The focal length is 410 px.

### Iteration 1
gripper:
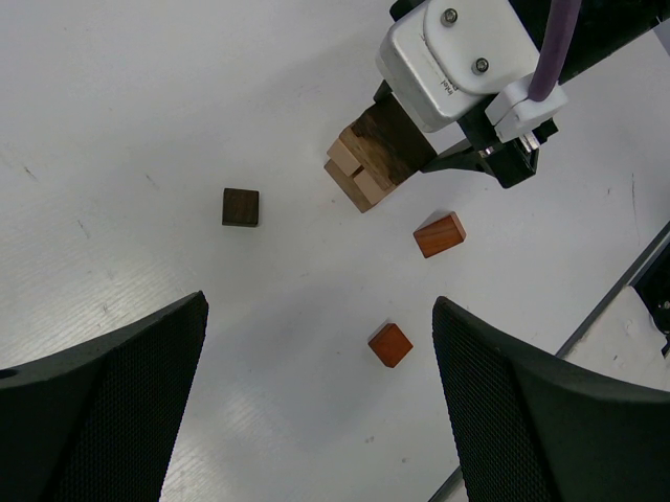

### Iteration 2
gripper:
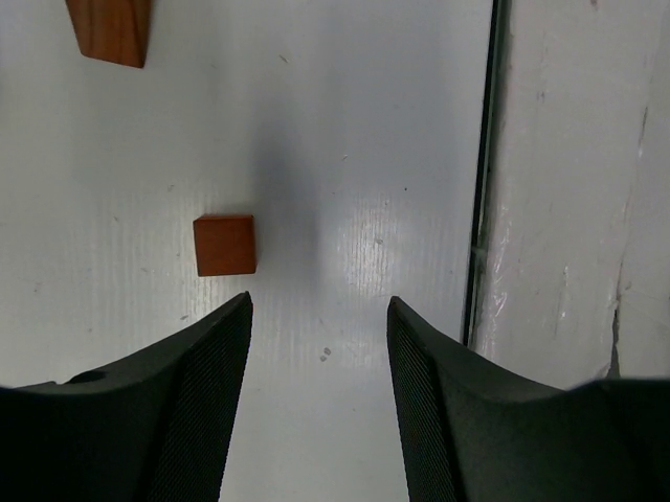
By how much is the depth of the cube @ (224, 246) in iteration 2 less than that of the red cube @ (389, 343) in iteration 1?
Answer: 16.7 cm
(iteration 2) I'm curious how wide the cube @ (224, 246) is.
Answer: 3.1 cm
